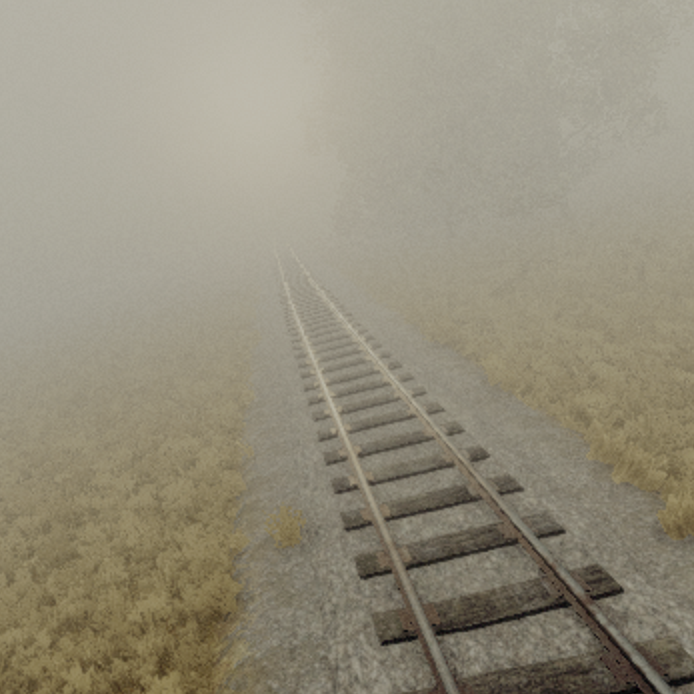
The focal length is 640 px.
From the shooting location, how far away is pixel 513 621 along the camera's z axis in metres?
6.88

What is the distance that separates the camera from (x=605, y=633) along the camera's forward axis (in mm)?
6387

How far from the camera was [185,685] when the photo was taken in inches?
284

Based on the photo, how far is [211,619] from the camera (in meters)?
8.59

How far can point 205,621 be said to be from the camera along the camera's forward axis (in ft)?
28.1

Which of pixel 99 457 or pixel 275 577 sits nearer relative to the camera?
pixel 275 577

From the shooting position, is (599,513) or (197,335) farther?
(197,335)

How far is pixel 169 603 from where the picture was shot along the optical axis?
30.3 feet

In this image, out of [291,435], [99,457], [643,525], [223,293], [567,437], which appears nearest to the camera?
[643,525]

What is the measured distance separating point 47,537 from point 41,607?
271 cm

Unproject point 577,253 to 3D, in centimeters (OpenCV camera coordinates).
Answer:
(848, -357, 2640)

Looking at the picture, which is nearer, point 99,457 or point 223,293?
point 99,457

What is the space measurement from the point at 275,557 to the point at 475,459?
3.53 meters

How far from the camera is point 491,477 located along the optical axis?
32.7ft

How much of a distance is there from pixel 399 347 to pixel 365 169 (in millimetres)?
25373

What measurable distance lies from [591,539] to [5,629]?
817 cm

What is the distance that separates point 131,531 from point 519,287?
53.3 feet

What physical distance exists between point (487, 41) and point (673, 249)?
19196 millimetres

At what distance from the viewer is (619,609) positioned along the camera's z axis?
269 inches

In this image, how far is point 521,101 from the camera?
34786 mm

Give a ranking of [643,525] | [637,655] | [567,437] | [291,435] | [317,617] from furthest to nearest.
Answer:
[291,435] → [567,437] → [643,525] → [317,617] → [637,655]
